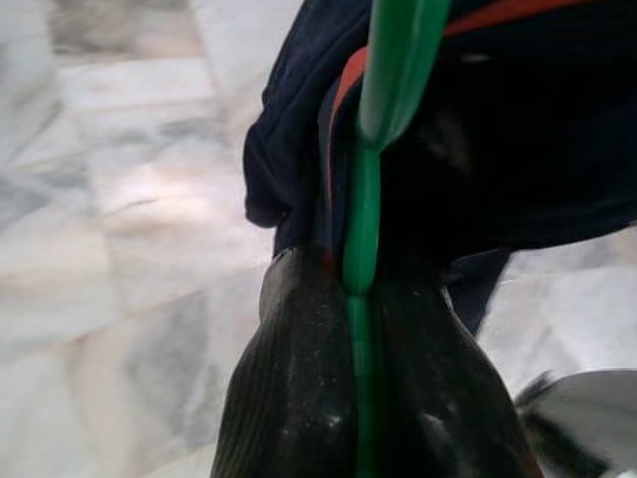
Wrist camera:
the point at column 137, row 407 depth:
76 centimetres
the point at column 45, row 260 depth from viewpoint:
82 centimetres
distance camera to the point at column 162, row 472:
72 centimetres
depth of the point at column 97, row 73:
95 centimetres
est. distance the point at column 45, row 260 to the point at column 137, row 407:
31 centimetres
